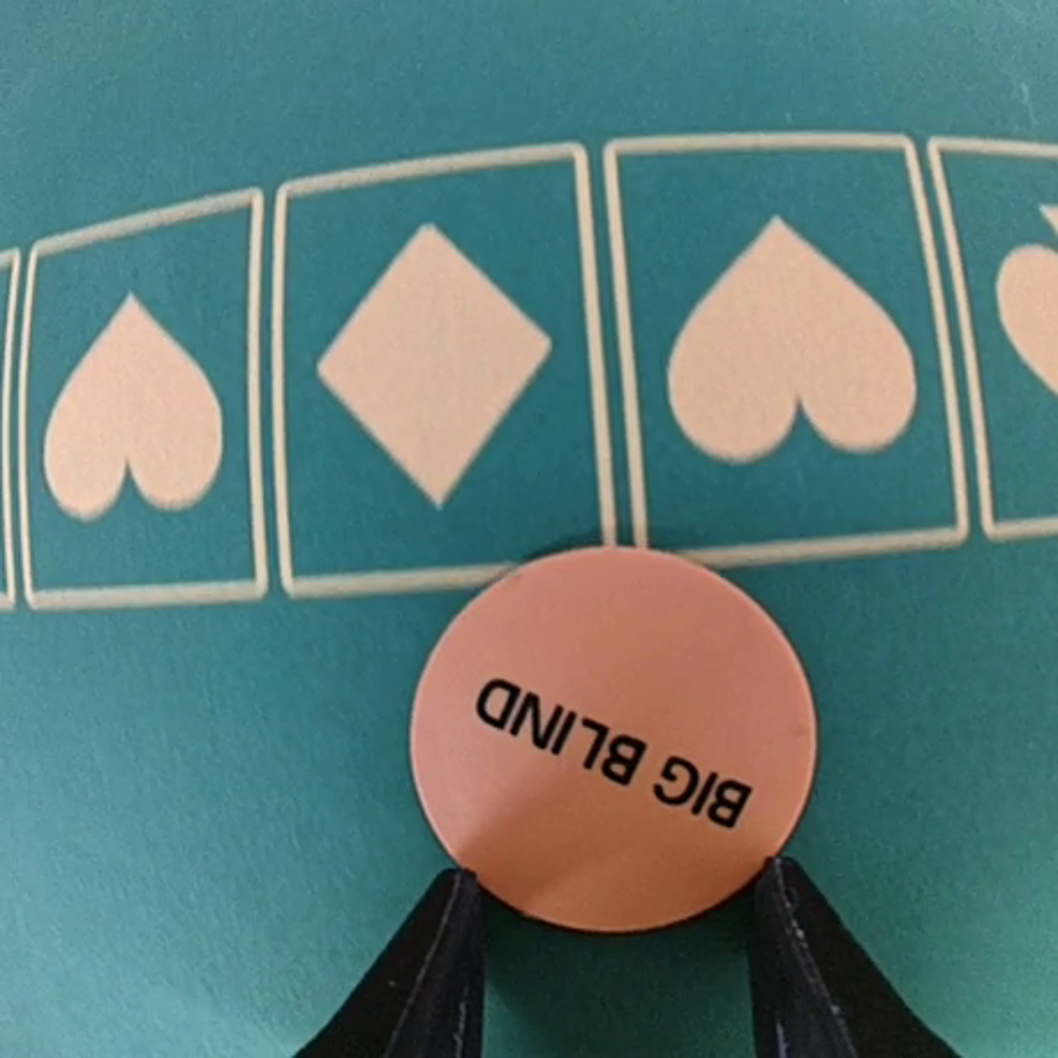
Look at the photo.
Question: I'm curious how wide the orange round button at [615, 728] is.
Answer: 4.8 cm

Question: Depth estimate for the orange round button at [615, 728], please.
Answer: 9.1 cm

